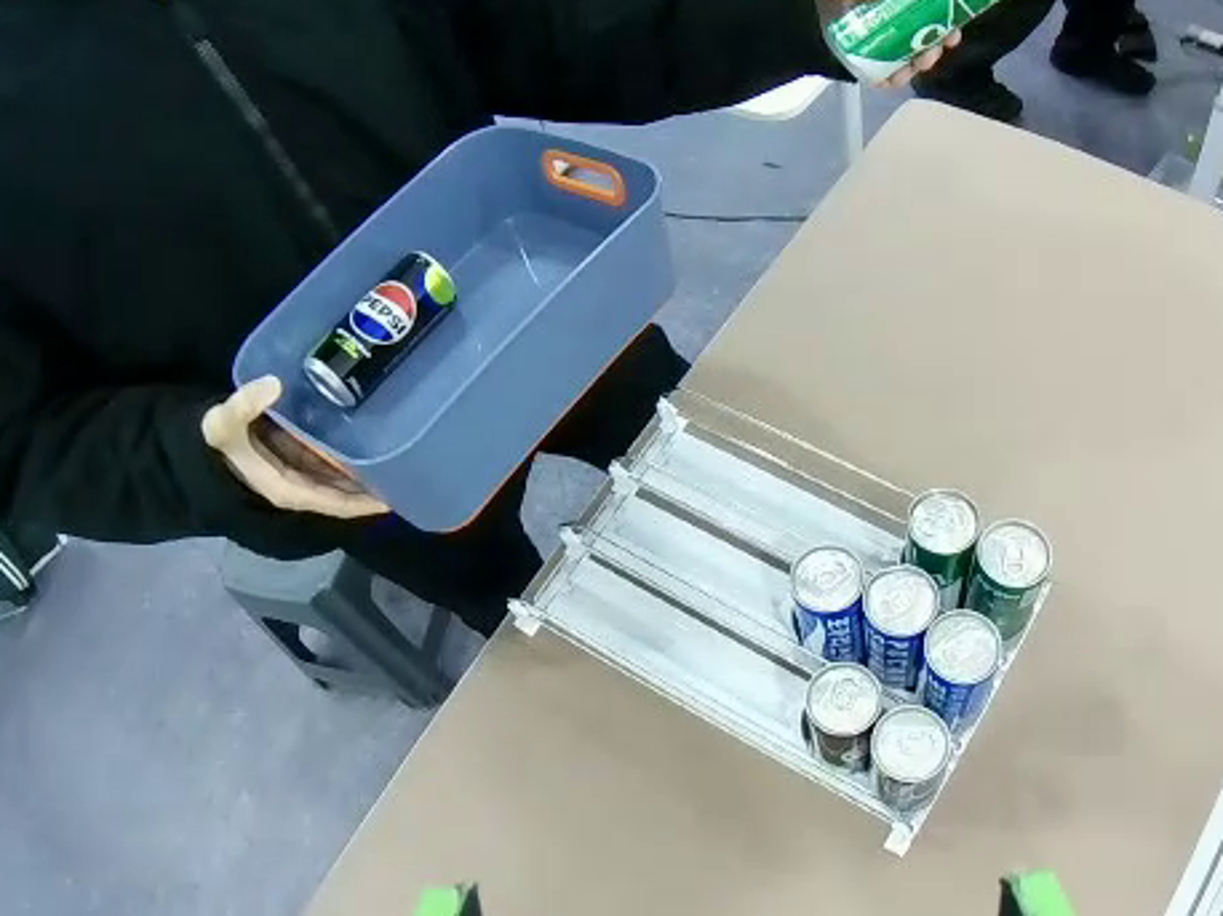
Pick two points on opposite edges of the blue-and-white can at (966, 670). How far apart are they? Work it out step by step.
Real size ~ 4.7 cm
Edge pixels: (925, 664), (993, 675)
Apparent size = sqrt((993 - 925)**2 + (675 - 664)**2) = 69 px
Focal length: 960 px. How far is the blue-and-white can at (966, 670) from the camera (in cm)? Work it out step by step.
Depth = focal length * real size / apparent size = 960 * 4.7 / 69 = 65.4 cm
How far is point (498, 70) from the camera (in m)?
0.721
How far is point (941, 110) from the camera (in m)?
1.008
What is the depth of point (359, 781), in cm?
172.0
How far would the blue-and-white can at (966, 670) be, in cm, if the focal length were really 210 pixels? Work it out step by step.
Depth = focal length * real size / apparent size = 210 * 4.7 / 69 = 14.3 cm
